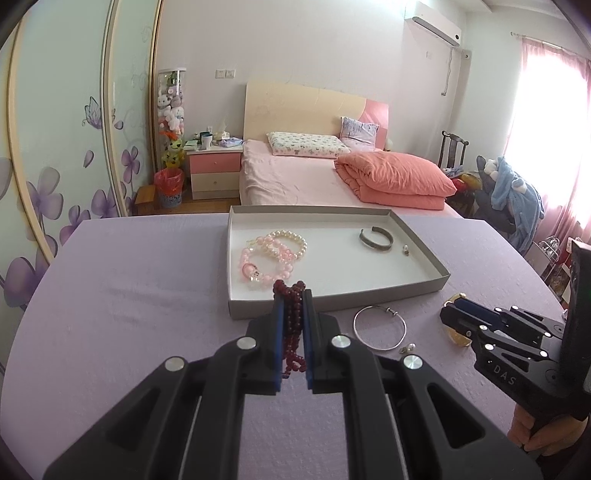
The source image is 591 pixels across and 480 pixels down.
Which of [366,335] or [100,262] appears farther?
[100,262]

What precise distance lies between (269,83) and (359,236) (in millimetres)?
1943

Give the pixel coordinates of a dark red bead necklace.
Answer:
(293, 327)

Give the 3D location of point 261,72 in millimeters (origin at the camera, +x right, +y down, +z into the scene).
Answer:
(-299, -1511, 1694)

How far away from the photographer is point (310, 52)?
65.33 inches

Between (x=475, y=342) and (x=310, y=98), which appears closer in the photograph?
(x=475, y=342)

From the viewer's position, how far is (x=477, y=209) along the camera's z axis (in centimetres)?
177.1

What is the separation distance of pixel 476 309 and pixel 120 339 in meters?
0.372

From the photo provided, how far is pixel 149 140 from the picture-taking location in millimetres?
1682

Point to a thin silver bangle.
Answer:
(380,328)

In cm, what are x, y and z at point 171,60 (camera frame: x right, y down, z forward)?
(-109.1, -159.3, 138.6)

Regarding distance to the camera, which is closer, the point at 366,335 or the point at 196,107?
the point at 366,335

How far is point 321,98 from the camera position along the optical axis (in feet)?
6.266

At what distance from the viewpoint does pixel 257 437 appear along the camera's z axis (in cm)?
14.8

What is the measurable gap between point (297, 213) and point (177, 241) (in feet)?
0.713

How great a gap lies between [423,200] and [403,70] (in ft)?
5.888

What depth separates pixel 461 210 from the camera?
2064mm

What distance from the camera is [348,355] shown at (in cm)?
6.6

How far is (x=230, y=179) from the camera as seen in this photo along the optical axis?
189.0 centimetres
